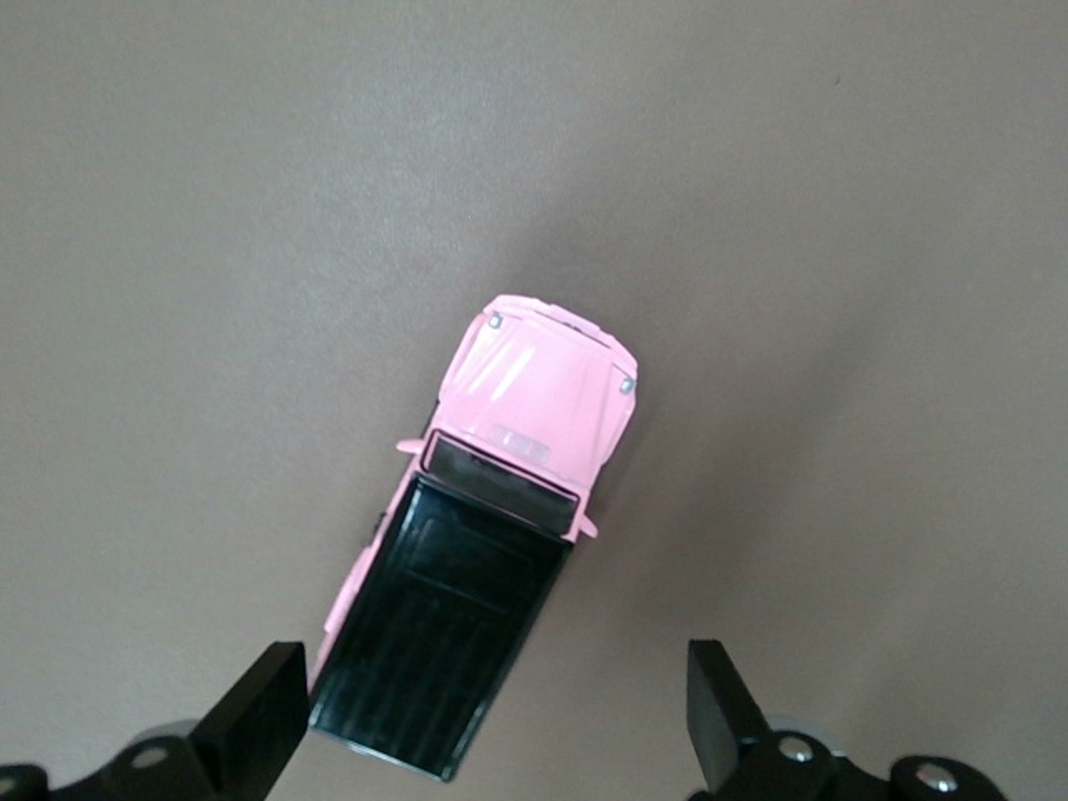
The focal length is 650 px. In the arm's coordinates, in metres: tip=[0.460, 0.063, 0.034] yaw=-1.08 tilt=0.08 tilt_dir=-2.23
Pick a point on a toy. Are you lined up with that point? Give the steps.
Toy: at (484, 569)
Going straight down, the gripper lands at: (498, 652)
Gap right in the image: about -0.002 m
Gap up in the image: about 0.024 m
Image right, in the arm's axes = (cos(yaw), sin(yaw)) = (cos(-1.08), sin(-1.08)) = (0.471, -0.882)
Image up, in the arm's axes = (-sin(yaw), cos(yaw)) = (0.882, 0.471)
Move = gap right * image right + gap up * image up = -0.002 * (0.471, -0.882) + 0.024 * (0.882, 0.471) = (0.020, 0.013) m
Goal = tip + move = (0.460, 0.063) + (0.020, 0.013) = (0.480, 0.076) m
Length of the move = sqrt(0.020^2 + 0.013^2) = 0.024 m
Lined up (within 0.02 m)? 0.024 >= 0.02, so no
